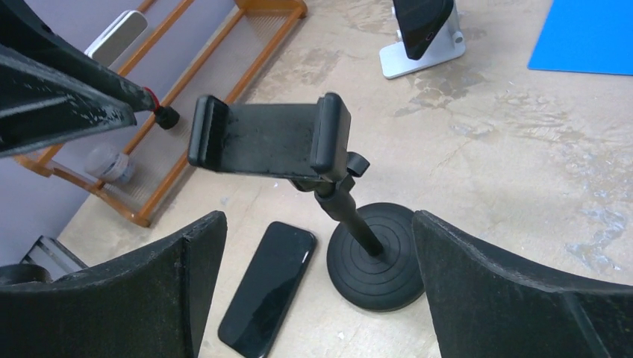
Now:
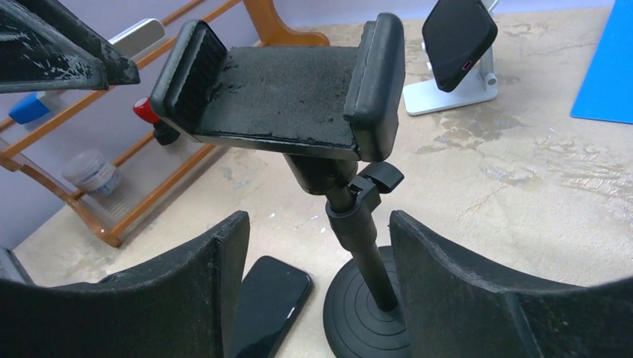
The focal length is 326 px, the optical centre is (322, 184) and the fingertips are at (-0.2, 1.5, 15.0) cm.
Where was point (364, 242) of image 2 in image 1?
[348, 213]
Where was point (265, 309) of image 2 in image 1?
[279, 263]
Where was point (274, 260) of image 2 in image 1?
[282, 224]
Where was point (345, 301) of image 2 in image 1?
[342, 252]
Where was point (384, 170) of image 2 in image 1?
[355, 160]
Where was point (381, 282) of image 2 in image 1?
[367, 236]
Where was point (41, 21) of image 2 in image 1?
[80, 83]
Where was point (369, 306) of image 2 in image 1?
[362, 254]
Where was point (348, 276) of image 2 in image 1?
[343, 233]
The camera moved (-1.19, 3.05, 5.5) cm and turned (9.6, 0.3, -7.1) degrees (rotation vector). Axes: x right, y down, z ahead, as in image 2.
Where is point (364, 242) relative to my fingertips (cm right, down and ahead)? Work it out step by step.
Match in image 1: (348, 213)
Lens distortion: small
With the camera's turn undone = (348, 213) rotated by (-9.6, -0.3, 7.1) degrees = (340, 272)
Disparity in y = 272 - 242 = 30 px
Pixels from centre = 272 - 184 = 88 px
Depth = (focal length * move down - pixels from centre * move ahead) / disparity = (326 * 3.05 - 88 * 5.5) / 30 = (994.3 - 484) / 30 = 510.3 / 30 = 17.0 cm
Right of the camera = (x - centre x) * depth / focal length = (364 - 322) * 17.0 / 326 = 2.2 cm
Down from the camera = (y - centre y) * depth / focal length = (242 - 184) * 17.0 / 326 = 3.0 cm
From the fingertips = (right, down, depth) - fingertips = (2.2, 3.0, 17.0) - (-0.2, 1.5, 15.0) = (2.4, 1.5, 2.0) cm
Between the fingers? no
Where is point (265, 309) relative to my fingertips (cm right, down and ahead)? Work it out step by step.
Match in image 1: (279, 263)
Lens distortion: small, but the point shifts too little to triangulate reliably
Estimated depth ~ 29.5 cm
Right of the camera = (x - centre x) * depth / focal length = (265 - 322) * 29.5 / 326 = -5.2 cm
Down from the camera = (y - centre y) * depth / focal length = (309 - 184) * 29.5 / 326 = 11.3 cm
From the fingertips = (right, down, depth) - fingertips = (-5.2, 11.3, 29.5) - (-0.2, 1.5, 15.0) = (-5.0, 9.8, 14.5) cm
Between the fingers? no
